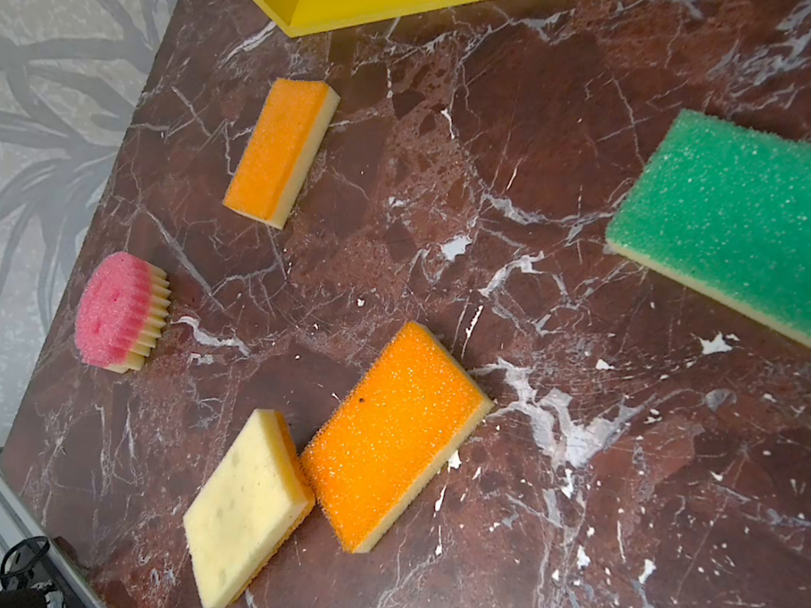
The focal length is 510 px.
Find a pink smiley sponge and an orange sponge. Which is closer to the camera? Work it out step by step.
Pink smiley sponge: pixel (128, 293), depth ≈ 47.0 cm
Orange sponge: pixel (416, 406), depth ≈ 29.0 cm
Comparison: 29.0 < 47.0
Closer to the camera: orange sponge
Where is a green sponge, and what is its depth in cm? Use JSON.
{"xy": [809, 236], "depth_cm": 20.7}
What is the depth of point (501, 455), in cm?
27.8
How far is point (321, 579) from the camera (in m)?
0.320
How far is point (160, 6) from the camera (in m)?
0.710
